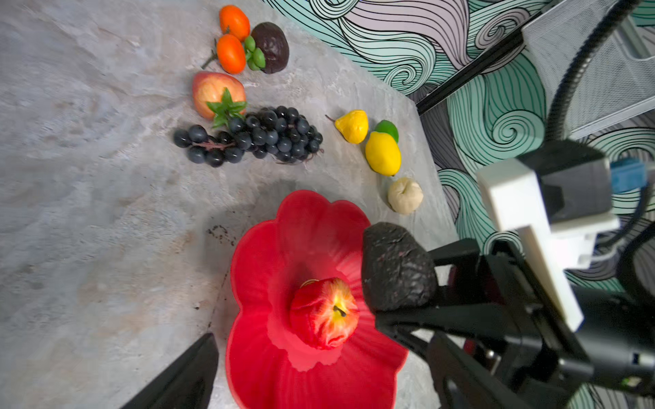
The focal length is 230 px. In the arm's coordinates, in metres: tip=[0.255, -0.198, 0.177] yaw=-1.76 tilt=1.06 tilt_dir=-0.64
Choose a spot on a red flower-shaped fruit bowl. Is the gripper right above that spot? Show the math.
Red flower-shaped fruit bowl: at (284, 247)
Where the gripper would land: (226, 336)
Error right in the image ≈ 0.067 m
Error up in the image ≈ 0.088 m
Image right, in the arm's axes = (cos(yaw), sin(yaw)) = (cos(-1.76), sin(-1.76)) = (-0.188, -0.982)
Image up, in the arm's axes = (-sin(yaw), cos(yaw)) = (0.982, -0.188)
Move = error right × image right + error up × image up = 0.067 × (-0.188, -0.982) + 0.088 × (0.982, -0.188) = (0.074, -0.082) m
Goal = tip + move = (0.255, -0.198) + (0.074, -0.082) = (0.329, -0.280) m
Length of the move = √(0.074² + (-0.082)²) = 0.110 m
Lined up (within 0.02 m)? 0.110 ≥ 0.02, so no
